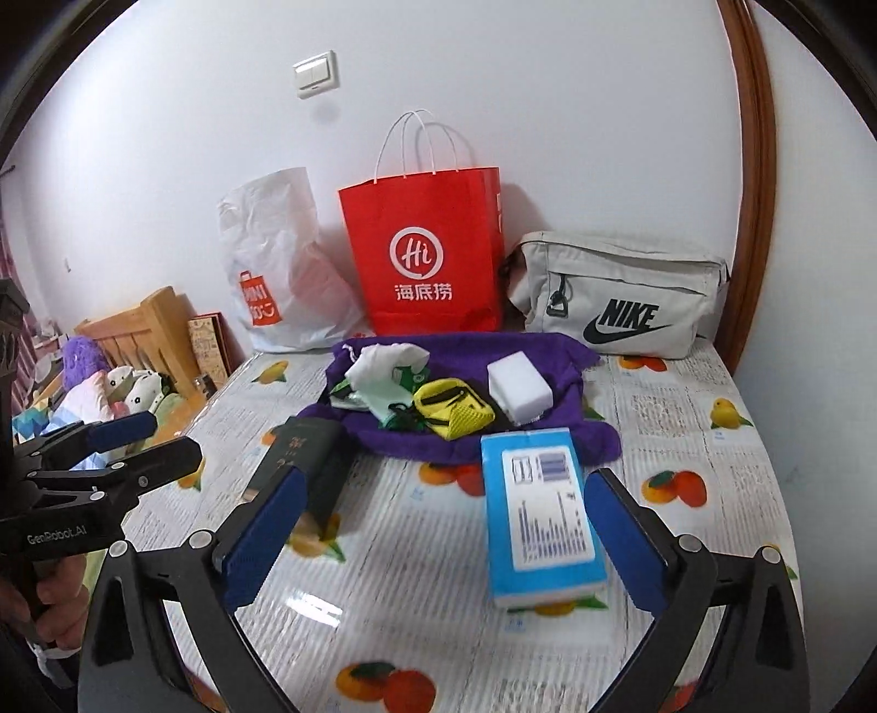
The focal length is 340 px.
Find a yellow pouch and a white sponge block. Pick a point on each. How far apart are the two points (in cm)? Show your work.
Yellow pouch: at (455, 412), depth ~ 35.1 cm
White sponge block: at (516, 384), depth ~ 37.9 cm
Gap across the image ~ 7.5 cm
Depth gap = 37.9 - 35.1 = 2.8 cm
Distance = sqrt(gap across the image**2 + depth gap**2) = sqrt(7.5**2 + 2.8**2) = 8.0 cm
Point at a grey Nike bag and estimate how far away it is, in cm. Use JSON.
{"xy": [622, 295], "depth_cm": 43.3}
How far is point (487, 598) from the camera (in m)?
0.245
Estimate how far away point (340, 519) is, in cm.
32.5
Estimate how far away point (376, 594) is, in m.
0.255
